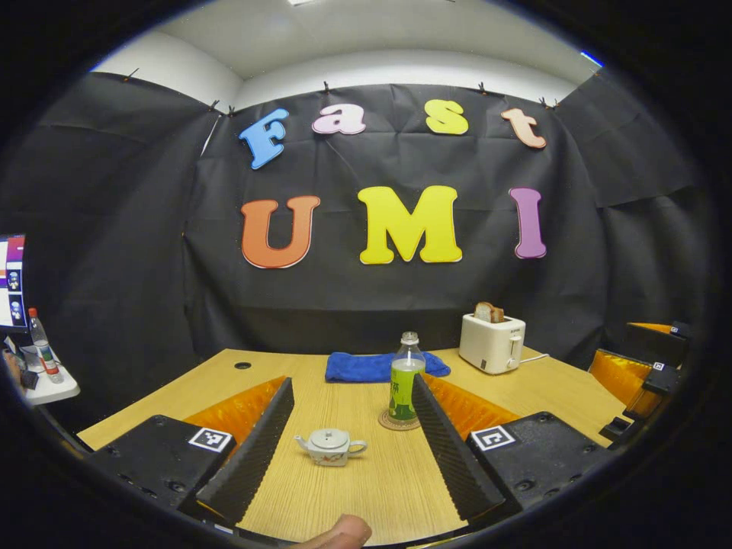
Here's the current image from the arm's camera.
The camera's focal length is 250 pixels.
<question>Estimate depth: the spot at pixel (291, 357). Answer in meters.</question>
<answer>Approximately 0.726 m</answer>
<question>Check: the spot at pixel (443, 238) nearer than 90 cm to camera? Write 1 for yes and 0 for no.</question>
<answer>1</answer>
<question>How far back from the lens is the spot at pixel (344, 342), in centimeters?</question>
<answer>Approximately 76.5 cm</answer>
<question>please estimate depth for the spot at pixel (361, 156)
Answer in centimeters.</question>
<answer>Approximately 80.2 cm</answer>
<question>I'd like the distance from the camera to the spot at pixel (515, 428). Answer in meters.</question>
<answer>Approximately 0.062 m</answer>
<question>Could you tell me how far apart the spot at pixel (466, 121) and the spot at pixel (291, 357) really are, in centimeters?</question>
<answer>Approximately 122.8 cm</answer>
